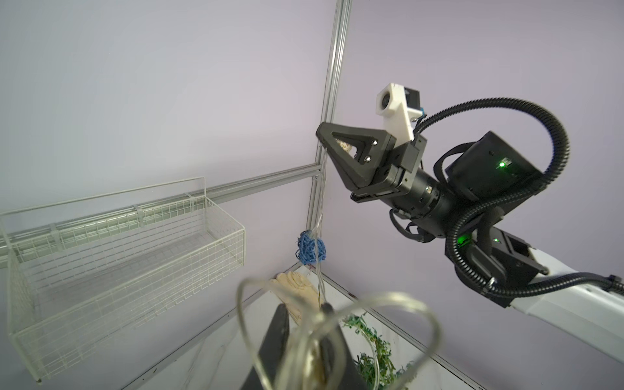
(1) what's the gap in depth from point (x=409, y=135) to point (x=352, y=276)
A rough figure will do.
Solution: Along the depth axis, point (x=352, y=276) lies beyond point (x=409, y=135) by 59 centimetres.
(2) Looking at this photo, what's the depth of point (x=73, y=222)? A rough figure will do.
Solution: The depth of point (x=73, y=222) is 32 centimetres.
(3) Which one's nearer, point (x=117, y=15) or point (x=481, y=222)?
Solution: Between point (x=481, y=222) and point (x=117, y=15), the nearer to the camera turns out to be point (x=481, y=222).
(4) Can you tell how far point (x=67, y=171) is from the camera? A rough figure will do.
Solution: The z-distance from the camera to point (x=67, y=171) is 31 centimetres.
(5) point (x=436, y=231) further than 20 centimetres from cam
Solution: yes
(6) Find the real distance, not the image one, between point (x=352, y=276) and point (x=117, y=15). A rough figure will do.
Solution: Going straight from point (x=352, y=276) to point (x=117, y=15) covers 88 centimetres.
